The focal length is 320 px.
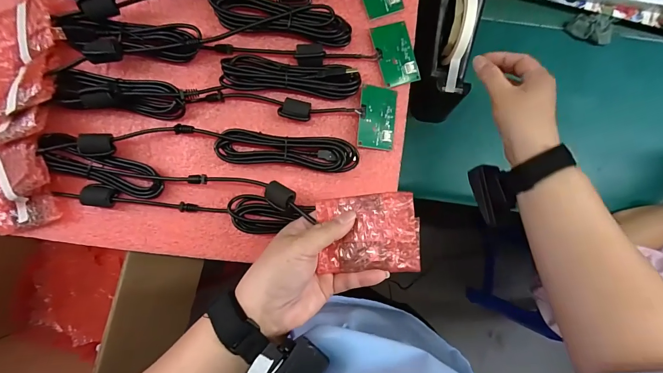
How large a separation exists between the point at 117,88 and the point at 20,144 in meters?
0.110

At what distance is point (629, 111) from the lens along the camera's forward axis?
1.715 feet

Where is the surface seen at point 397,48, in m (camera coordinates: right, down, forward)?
(0.076, -0.160, 0.376)

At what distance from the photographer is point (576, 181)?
303mm

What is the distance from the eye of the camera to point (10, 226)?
0.371m

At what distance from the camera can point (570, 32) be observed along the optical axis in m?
0.523

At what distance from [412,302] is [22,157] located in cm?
124.6

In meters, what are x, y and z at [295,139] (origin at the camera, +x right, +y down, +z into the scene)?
(-0.040, -0.051, 0.356)

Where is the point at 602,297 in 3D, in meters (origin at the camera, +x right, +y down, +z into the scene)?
(0.233, 0.095, 0.279)

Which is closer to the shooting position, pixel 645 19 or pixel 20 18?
pixel 20 18

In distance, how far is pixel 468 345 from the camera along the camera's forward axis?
1.272 meters

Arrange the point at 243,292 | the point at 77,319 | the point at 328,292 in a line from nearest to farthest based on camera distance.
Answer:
the point at 243,292 < the point at 328,292 < the point at 77,319

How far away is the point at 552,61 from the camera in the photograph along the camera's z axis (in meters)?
0.536

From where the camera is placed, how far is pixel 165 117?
35.9 centimetres

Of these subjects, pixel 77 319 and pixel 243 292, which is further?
pixel 77 319

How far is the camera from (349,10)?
0.374 m

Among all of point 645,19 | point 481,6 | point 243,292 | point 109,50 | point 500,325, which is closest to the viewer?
point 243,292

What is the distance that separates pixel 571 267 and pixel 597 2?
0.451 meters

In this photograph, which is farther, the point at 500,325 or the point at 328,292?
the point at 500,325

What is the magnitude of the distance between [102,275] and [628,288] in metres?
0.932

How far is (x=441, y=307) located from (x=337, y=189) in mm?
1114

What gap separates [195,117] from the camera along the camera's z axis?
36.6 cm

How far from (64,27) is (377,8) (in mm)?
338
